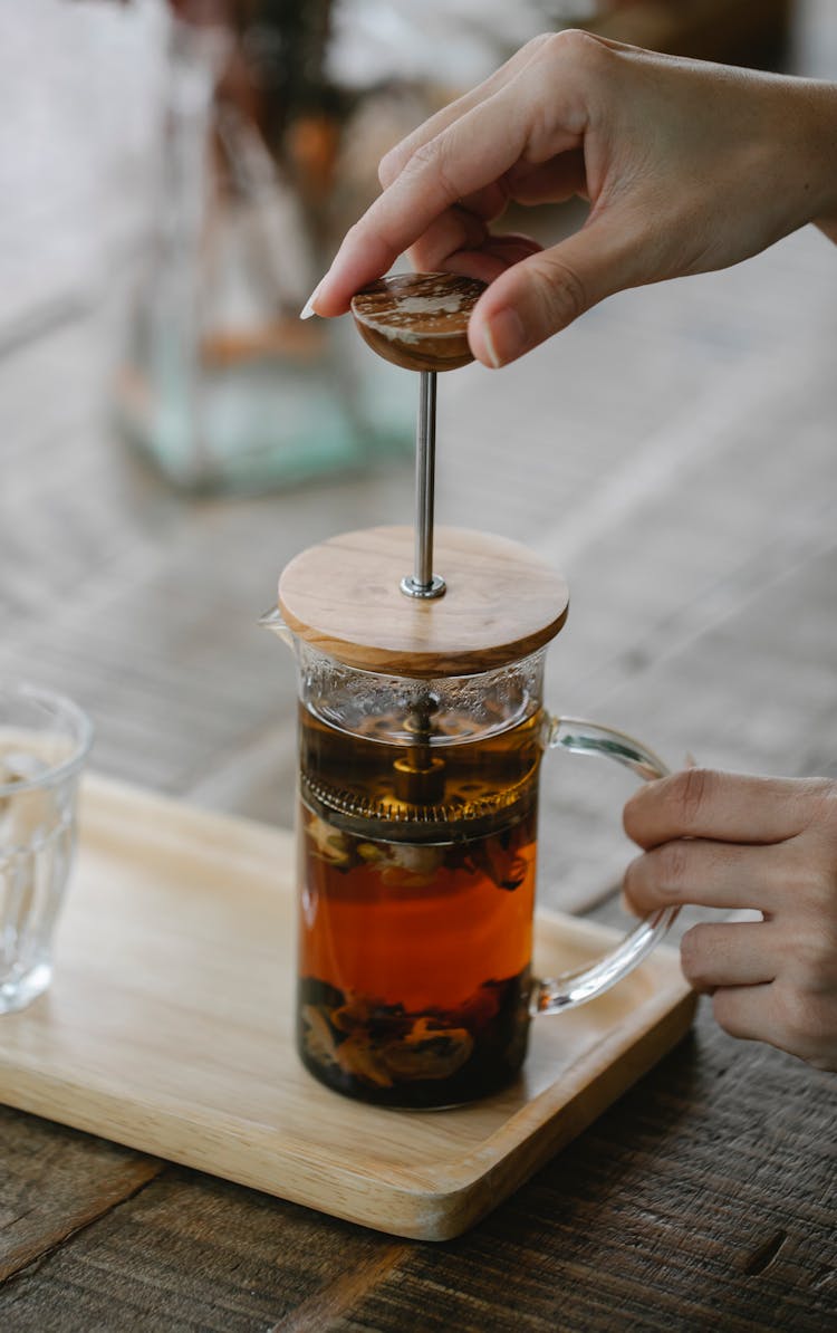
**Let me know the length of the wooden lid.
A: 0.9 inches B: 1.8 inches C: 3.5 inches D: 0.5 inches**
C

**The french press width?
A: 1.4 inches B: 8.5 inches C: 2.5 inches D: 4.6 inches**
D

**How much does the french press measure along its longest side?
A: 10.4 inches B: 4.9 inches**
A

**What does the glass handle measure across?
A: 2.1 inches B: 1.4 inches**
A

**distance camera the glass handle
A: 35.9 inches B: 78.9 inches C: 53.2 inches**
A

